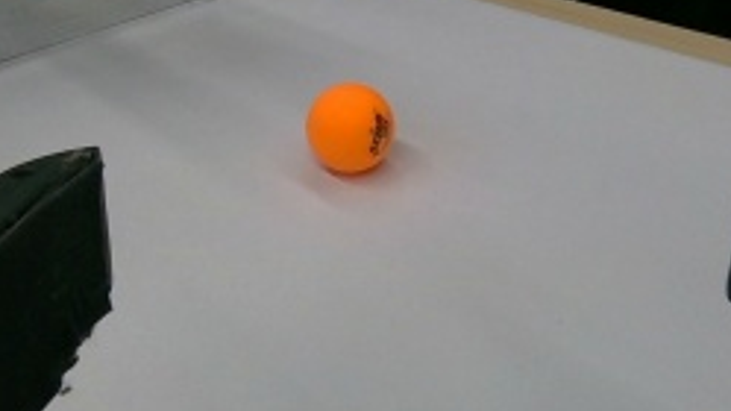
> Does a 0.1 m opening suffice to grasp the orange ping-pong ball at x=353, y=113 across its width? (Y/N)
Y
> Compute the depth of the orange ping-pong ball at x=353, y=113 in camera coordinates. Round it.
27 cm
